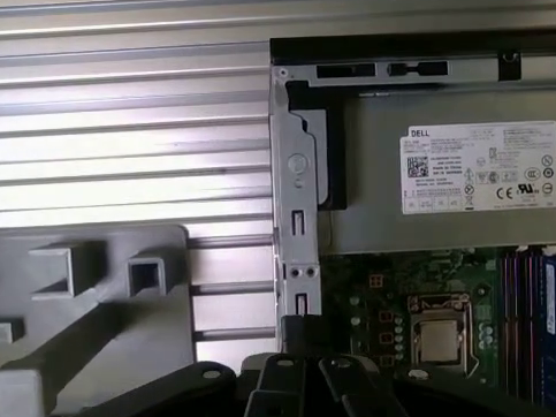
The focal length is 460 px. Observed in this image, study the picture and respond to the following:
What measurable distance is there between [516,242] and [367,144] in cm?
8.9

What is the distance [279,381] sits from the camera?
10.8 centimetres

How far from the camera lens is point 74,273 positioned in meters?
0.337

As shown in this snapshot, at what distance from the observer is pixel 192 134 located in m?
0.371

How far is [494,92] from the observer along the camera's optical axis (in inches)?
8.74

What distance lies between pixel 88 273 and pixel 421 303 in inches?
10.59

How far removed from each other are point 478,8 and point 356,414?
373mm

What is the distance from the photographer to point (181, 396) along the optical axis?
0.101 metres

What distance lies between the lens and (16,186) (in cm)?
37.1

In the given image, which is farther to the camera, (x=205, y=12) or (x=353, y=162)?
(x=205, y=12)

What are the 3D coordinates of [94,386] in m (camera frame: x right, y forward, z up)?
(-0.153, 0.374, -0.149)

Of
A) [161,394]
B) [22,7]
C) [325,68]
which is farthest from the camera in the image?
[22,7]

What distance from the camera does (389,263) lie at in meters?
0.367

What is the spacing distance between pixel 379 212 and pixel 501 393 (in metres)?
0.125

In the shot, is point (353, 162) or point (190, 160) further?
point (190, 160)

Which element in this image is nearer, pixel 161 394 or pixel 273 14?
pixel 161 394

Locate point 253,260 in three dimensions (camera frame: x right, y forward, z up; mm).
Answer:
(-20, 378, -44)

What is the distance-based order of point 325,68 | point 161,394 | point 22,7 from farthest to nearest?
1. point 22,7
2. point 325,68
3. point 161,394

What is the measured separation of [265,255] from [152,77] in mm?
172

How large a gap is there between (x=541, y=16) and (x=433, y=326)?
0.266 m

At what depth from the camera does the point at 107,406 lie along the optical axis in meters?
0.096

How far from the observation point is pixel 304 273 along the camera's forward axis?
0.208 metres

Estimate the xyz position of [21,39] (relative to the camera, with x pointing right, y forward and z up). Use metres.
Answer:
(-0.210, 0.364, 0.138)
